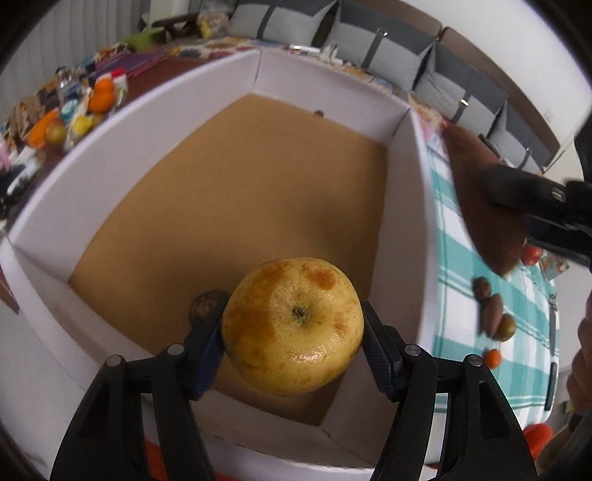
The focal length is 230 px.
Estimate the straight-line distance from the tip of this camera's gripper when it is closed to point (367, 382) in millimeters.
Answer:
84

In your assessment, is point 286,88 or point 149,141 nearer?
point 149,141

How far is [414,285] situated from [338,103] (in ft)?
1.156

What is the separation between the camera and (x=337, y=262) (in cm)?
24.1

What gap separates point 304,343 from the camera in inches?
3.04

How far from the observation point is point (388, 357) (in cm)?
7.1

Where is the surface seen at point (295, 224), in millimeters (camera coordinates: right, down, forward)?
(3, -23, 250)

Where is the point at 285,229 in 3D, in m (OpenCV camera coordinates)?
(-0.008, -0.017, 0.244)

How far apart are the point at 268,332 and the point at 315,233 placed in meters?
0.182

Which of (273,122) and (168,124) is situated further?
(273,122)

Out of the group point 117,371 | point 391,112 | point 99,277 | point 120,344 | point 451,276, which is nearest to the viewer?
point 117,371

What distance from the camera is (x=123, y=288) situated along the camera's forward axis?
0.555 ft

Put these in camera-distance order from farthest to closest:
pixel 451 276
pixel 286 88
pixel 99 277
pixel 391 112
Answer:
1. pixel 286 88
2. pixel 391 112
3. pixel 451 276
4. pixel 99 277

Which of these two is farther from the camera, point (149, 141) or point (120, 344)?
point (149, 141)

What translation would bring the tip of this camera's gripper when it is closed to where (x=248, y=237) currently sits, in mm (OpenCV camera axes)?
(-45, -42, 98)

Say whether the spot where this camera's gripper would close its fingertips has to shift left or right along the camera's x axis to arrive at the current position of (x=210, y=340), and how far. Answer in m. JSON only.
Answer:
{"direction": "left", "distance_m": 0.032}

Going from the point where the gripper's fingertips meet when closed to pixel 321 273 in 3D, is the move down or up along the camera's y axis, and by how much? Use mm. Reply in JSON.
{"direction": "up", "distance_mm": 23}

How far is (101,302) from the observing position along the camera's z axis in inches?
6.12

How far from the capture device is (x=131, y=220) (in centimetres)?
20.1

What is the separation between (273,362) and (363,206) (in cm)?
25.8

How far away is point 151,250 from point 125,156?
108mm

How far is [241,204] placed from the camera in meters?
0.245

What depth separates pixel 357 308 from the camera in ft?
0.302

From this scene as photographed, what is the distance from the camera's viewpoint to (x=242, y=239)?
22.6cm

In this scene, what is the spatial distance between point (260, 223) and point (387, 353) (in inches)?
7.54

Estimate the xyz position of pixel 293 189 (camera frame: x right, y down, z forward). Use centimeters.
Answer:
(0.1, -6.8, 27.5)

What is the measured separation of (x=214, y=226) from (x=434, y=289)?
0.207 m
